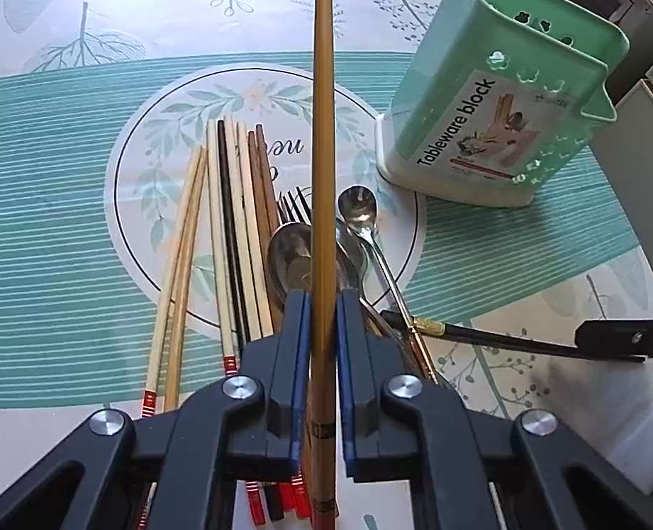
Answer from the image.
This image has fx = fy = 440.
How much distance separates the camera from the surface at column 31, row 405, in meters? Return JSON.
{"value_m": 0.177}
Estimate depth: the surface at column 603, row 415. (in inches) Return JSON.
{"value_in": 10.1}
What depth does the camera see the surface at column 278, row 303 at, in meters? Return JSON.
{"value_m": 0.231}
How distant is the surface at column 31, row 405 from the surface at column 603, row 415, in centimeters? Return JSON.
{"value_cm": 35.5}
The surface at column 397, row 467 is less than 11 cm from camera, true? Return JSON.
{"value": true}
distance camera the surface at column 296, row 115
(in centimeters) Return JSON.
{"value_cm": 28.5}
